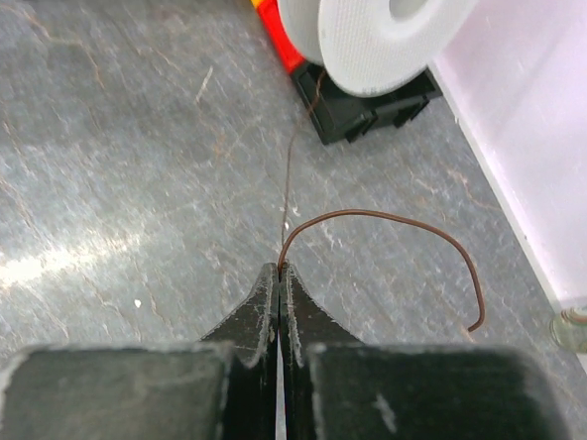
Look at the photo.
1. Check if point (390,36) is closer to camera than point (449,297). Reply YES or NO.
YES
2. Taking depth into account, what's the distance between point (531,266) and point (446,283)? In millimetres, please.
164
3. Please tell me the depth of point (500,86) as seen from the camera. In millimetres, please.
609
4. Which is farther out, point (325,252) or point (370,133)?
point (370,133)
